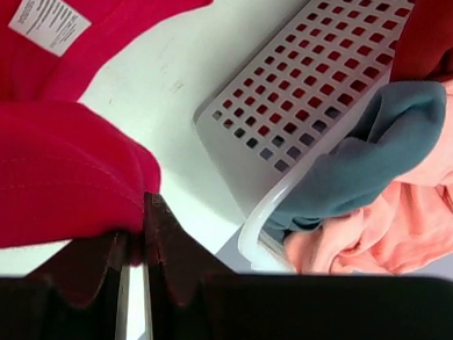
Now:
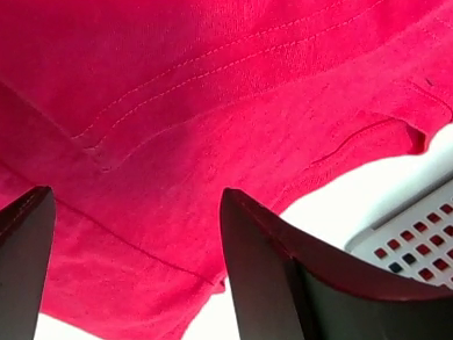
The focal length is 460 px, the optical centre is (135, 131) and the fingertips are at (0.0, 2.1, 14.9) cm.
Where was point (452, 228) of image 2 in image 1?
[262, 86]
